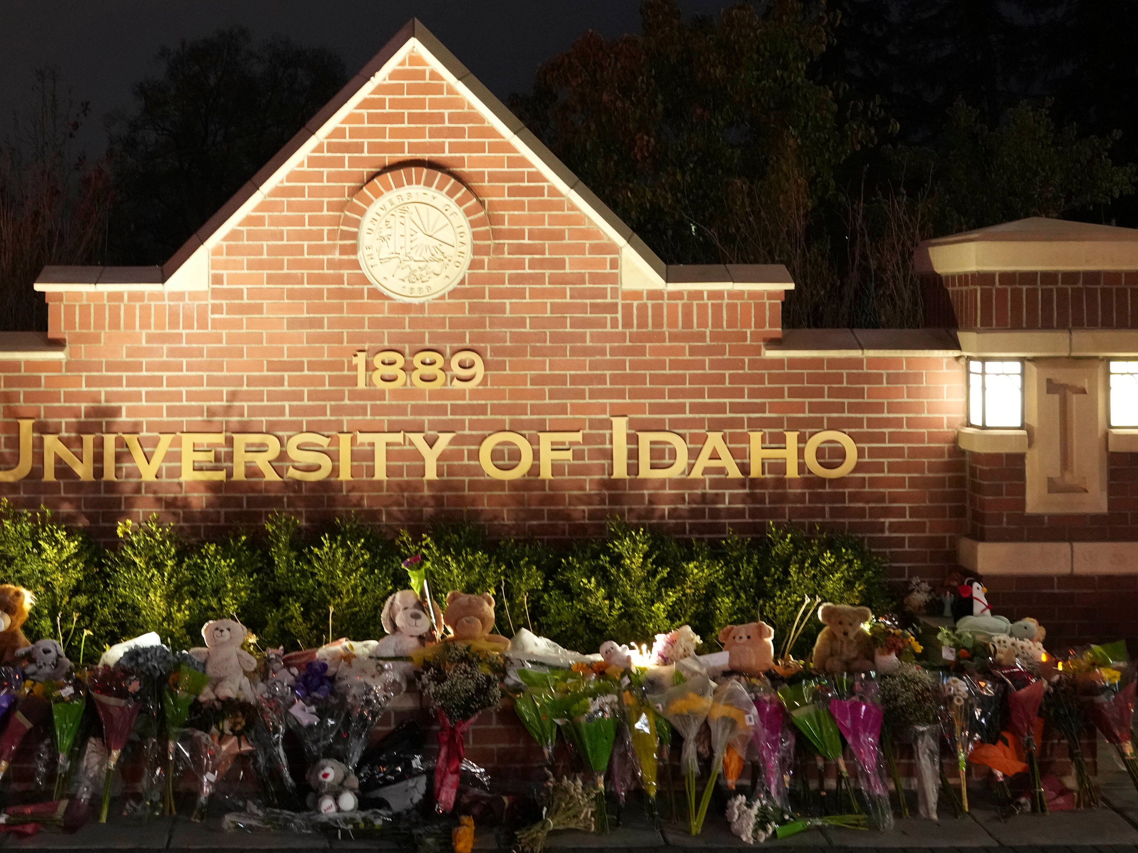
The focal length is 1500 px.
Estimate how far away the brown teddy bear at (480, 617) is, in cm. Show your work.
Opposite edges: (447, 639), (509, 639)
True span ≈ 28.0 cm
Span in the image = 509 - 447 = 62 px
Distance = focal length * true span / span in the image = 1500 * 28.0 / 62 = 677.4 cm
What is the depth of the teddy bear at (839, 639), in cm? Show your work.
Opposite edges: (841, 604), (841, 673)
True span ≈ 30.2 cm
Span in the image = 673 - 604 = 69 px
Distance = focal length * true span / span in the image = 1500 * 30.2 / 69 = 656.5 cm
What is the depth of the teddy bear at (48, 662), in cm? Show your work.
Opposite edges: (18, 660), (70, 660)
True span ≈ 22.7 cm
Span in the image = 70 - 18 = 52 px
Distance = focal length * true span / span in the image = 1500 * 22.7 / 52 = 654.8 cm
